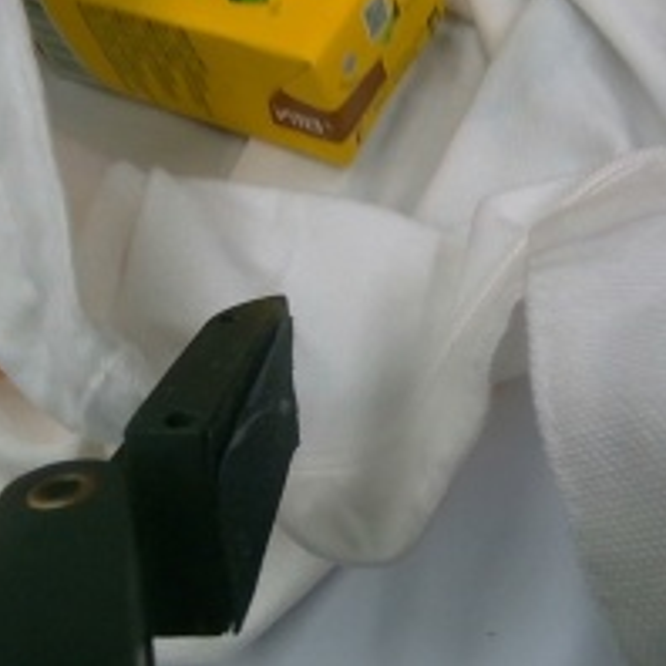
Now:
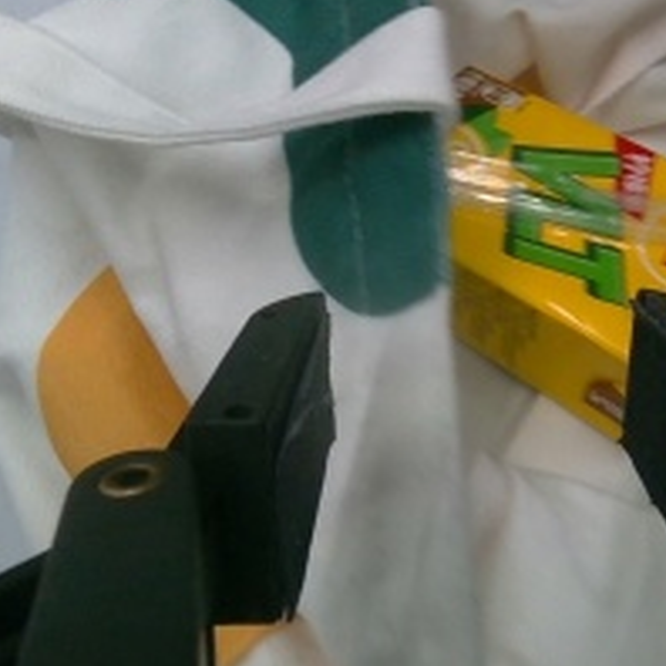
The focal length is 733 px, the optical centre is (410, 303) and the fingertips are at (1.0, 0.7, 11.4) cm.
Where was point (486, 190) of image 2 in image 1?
out of view
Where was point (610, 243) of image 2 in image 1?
out of view
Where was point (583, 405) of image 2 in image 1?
[276, 128]
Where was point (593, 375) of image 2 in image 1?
[270, 89]
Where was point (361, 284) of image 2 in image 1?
out of view
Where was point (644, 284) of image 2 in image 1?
out of view
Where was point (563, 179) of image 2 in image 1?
out of view
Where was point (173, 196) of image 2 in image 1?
out of view
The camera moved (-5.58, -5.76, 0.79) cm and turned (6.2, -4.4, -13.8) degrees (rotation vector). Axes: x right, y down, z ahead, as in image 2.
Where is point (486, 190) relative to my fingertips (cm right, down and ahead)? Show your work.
Same point in image 1: out of view, so can't triangulate
Depth by eye ≈ 19.6 cm
Right of the camera = (x - centre x) · depth / focal length = (486 - 410) · 19.6 / 733 = 2.0 cm
Down from the camera = (y - centre y) · depth / focal length = (190 - 303) · 19.6 / 733 = -3.0 cm
From the fingertips = (right, down, depth) - fingertips = (2.0, -3.0, 19.6) - (1.0, 0.7, 11.4) = (1.0, -3.7, 8.2) cm
Between the fingers? no
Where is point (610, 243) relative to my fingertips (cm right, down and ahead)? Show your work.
Same point in image 1: out of view, so can't triangulate
Depth by eye ≈ 18.5 cm
Right of the camera = (x - centre x) · depth / focal length = (610 - 410) · 18.5 / 733 = 5.0 cm
Down from the camera = (y - centre y) · depth / focal length = (243 - 303) · 18.5 / 733 = -1.5 cm
From the fingertips = (right, down, depth) - fingertips = (5.0, -1.5, 18.5) - (1.0, 0.7, 11.4) = (4.0, -2.2, 7.1) cm
Between the fingers? no
